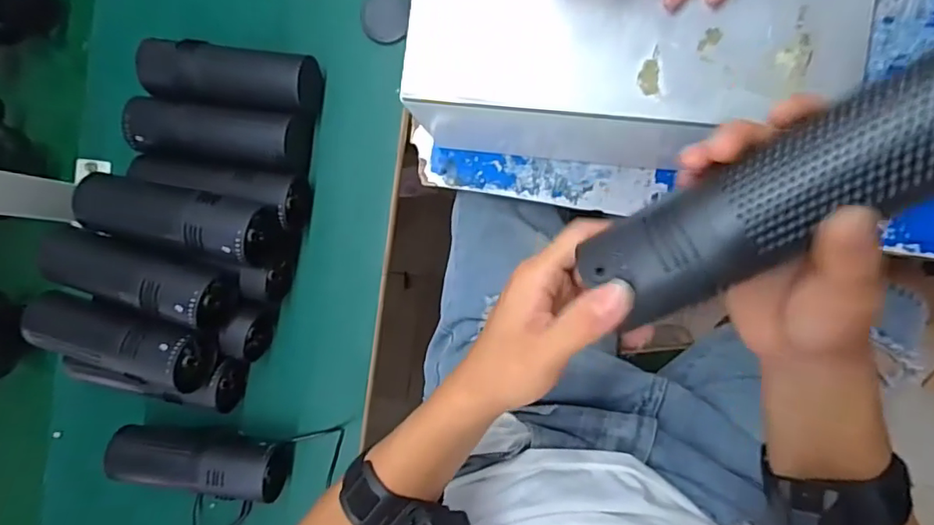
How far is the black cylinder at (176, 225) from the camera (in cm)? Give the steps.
Opposite edges: (73, 192), (282, 243)
Actual size ≈ 19.1 cm
Size in the image = √((282 - 73)² + (243 - 192)²) = 215 px
Focal length ≈ 540 px
Distance from the camera = focal length · actual size / size in the image = 540 · 19.1 / 215 = 48.0 cm
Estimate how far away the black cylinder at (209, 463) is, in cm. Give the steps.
Opposite edges: (108, 446), (288, 475)
Actual size ≈ 18.1 cm
Size in the image = √((288 - 108)² + (475 - 446)²) = 182 px
Distance from the camera = focal length · actual size / size in the image = 540 · 18.1 / 182 = 53.7 cm
